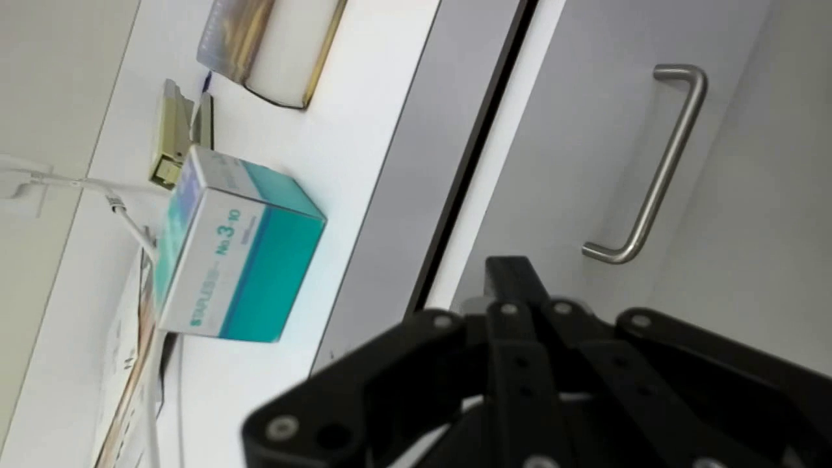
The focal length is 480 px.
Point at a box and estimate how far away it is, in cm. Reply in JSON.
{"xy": [244, 221], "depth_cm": 22.1}
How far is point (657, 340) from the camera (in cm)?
11.2
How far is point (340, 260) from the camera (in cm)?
22.2
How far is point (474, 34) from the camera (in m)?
0.215
